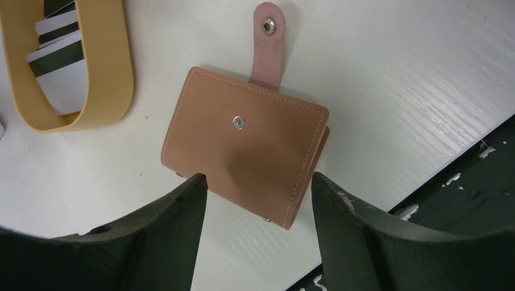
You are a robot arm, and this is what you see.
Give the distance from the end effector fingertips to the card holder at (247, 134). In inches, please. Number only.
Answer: 1.2
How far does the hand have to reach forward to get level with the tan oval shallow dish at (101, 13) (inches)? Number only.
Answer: 4.6
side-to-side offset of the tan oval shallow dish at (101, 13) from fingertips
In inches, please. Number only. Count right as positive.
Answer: -4.5
